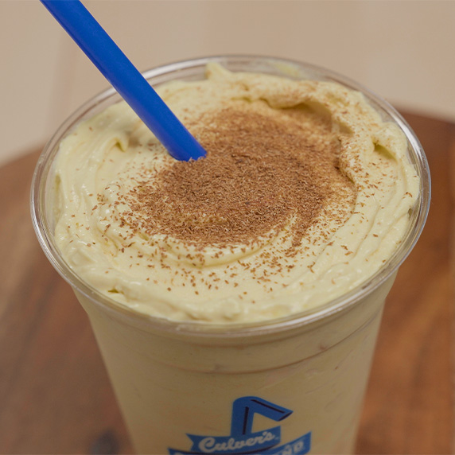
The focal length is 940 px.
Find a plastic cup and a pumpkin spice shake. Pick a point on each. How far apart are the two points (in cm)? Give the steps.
Plastic cup: at (239, 359), depth ≈ 22.2 cm
Pumpkin spice shake: at (239, 254), depth ≈ 22.6 cm
Gap across the image ≈ 2.4 cm
Depth gap = 22.6 − 22.2 = 0.4 cm
Distance = √(gap across the image² + depth gap²) = √(2.4² + 0.4²) = 2.4 cm
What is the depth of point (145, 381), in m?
0.242
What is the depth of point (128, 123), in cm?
26.6
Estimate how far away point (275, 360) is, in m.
0.224
